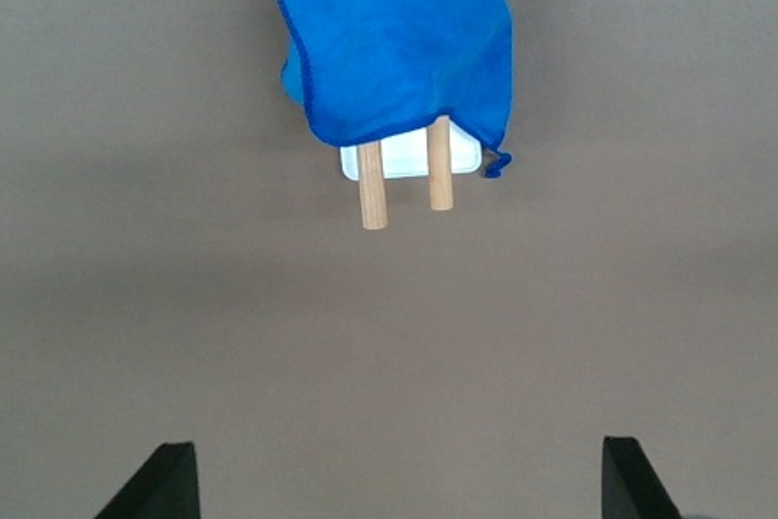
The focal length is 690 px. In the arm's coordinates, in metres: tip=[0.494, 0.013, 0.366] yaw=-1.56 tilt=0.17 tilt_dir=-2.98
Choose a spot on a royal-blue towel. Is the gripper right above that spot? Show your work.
Royal-blue towel: at (396, 16)
Where the gripper would land: (419, 152)
Error right in the picture ≈ -0.008 m
Error up in the picture ≈ 0.101 m
Picture right, in the arm's axes = (cos(yaw), sin(yaw)) = (cos(-1.56), sin(-1.56)) = (0.011, -1.000)
Picture up, in the arm's axes = (-sin(yaw), cos(yaw)) = (1.000, 0.011)
Move = error right × picture right + error up × picture up = -0.008 × (0.011, -1.000) + 0.101 × (1.000, 0.011) = (0.101, 0.009) m
Goal = tip + move = (0.494, 0.013) + (0.101, 0.009) = (0.595, 0.022) m
Length of the move = √(0.101² + 0.009²) = 0.101 m
Lined up (within 0.02 m)? 0.101 ≥ 0.02, so no
